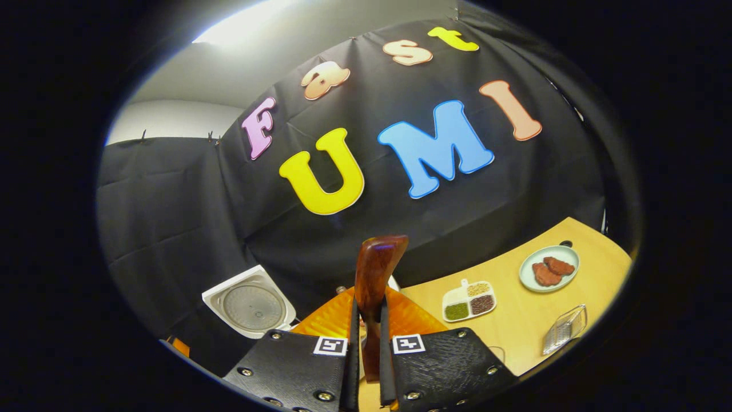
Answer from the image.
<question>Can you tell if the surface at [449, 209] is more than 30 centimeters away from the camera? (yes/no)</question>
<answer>Yes.</answer>
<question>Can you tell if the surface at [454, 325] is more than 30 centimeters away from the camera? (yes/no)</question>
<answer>Yes.</answer>
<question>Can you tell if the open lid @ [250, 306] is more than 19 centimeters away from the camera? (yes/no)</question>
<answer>Yes.</answer>
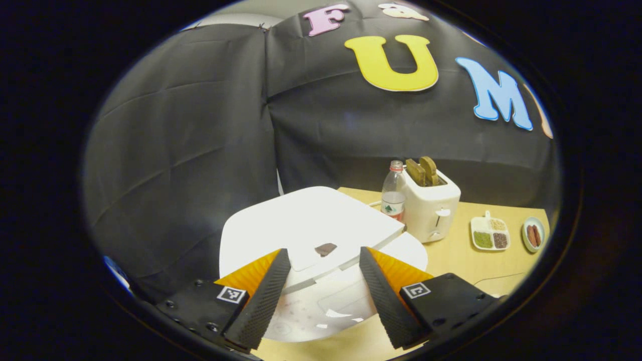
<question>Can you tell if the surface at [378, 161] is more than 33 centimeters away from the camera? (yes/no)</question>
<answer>Yes.</answer>
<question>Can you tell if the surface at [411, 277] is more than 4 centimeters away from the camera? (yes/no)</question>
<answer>Yes.</answer>
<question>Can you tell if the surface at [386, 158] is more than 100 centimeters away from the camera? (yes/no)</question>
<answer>No.</answer>
